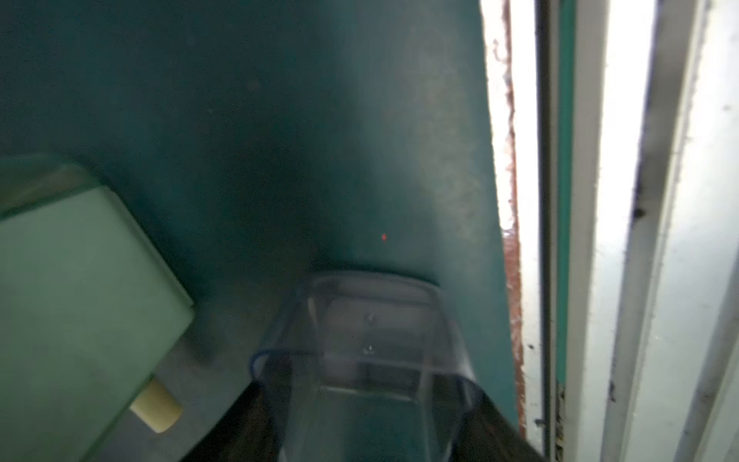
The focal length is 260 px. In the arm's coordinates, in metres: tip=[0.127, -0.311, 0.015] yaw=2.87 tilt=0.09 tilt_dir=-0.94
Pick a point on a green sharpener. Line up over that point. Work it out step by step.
Green sharpener: at (79, 300)
Going straight down, the gripper lands at: (367, 354)
Gap right in the image ≈ -0.072 m
Gap up in the image ≈ 0.042 m
Image right, in the arm's axes = (cos(yaw), sin(yaw)) = (cos(2.87), sin(2.87)) = (-0.963, 0.268)
Image up, in the arm's axes = (-sin(yaw), cos(yaw)) = (-0.268, -0.963)
Move = gap right × image right + gap up × image up = -0.072 × (-0.963, 0.268) + 0.042 × (-0.268, -0.963) = (0.058, -0.060) m
Target = tip + move = (0.127, -0.311) + (0.058, -0.060) = (0.185, -0.371) m
Distance to move = √(0.058² + (-0.060)²) = 0.083 m
Lined up to begin with (within 0.02 m)? 0.083 ≥ 0.02, so no
